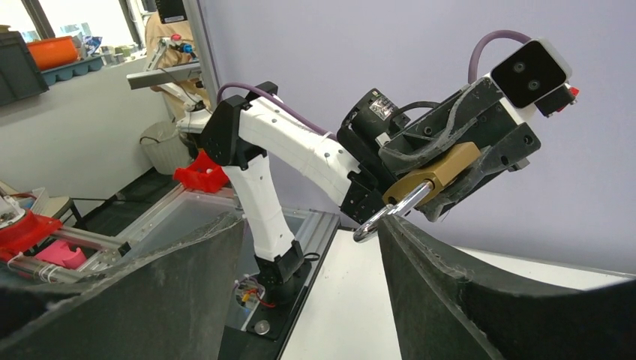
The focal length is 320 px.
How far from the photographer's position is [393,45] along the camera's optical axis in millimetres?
617

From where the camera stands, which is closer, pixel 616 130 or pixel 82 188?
pixel 616 130

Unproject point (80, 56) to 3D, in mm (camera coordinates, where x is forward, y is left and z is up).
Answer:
(2280, 1675, 869)

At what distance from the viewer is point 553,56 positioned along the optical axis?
0.767 feet

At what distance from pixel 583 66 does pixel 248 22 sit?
0.629 metres

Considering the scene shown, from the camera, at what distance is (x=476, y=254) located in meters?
0.756

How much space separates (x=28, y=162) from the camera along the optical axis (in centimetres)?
194.0

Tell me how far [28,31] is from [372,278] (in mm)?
2786

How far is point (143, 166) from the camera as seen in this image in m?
2.741

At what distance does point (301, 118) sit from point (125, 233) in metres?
0.755

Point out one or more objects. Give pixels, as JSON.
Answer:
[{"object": "shackle", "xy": [365, 232]}]

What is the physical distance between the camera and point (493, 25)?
547 millimetres

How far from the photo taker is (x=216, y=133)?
1.521 feet

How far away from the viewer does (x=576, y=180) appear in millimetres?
633

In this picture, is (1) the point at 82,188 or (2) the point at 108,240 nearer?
(2) the point at 108,240

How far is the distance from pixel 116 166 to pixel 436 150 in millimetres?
2828

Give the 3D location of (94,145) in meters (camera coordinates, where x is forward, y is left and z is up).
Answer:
(2.317, 1.601, 0.241)

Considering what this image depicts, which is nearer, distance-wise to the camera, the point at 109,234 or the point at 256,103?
the point at 256,103
